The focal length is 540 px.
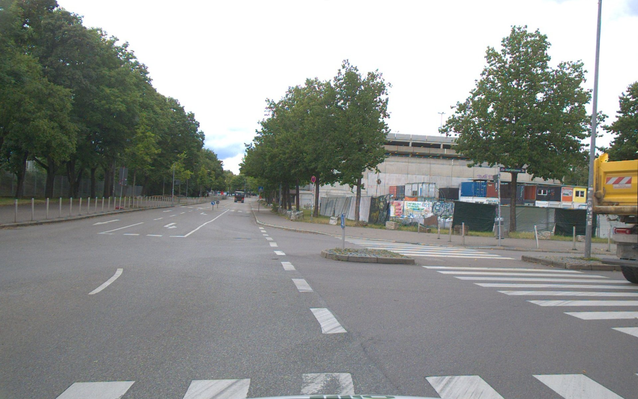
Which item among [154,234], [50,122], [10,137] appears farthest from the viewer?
[50,122]

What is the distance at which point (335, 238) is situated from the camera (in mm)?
23269

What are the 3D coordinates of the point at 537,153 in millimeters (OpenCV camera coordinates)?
(10955, -2098, 27584)

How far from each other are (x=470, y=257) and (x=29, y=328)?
544 inches

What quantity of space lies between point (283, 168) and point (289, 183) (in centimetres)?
988

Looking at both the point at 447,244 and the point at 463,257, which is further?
the point at 447,244

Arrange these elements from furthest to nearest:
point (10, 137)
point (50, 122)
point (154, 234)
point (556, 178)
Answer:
point (50, 122) > point (10, 137) > point (556, 178) > point (154, 234)

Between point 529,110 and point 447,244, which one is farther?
point 529,110

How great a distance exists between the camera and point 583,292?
388 inches

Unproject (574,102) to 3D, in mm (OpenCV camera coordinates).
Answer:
(14588, -5199, 31338)

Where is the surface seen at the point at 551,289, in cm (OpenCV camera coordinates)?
(434, 168, 1023)

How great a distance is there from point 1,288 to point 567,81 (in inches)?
1177

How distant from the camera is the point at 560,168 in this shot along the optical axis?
2807cm

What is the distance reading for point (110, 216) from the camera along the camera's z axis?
32121 millimetres

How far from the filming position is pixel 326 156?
120 ft

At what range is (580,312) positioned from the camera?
784 centimetres

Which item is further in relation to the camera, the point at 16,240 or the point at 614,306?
the point at 16,240

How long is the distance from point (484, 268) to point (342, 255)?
12.0 feet

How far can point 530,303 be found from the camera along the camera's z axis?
8.50 m

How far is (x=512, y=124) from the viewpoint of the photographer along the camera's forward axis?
97.6 feet

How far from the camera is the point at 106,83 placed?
44726 millimetres

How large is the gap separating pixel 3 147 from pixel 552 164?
33943 millimetres

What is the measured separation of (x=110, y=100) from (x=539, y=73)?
32813mm
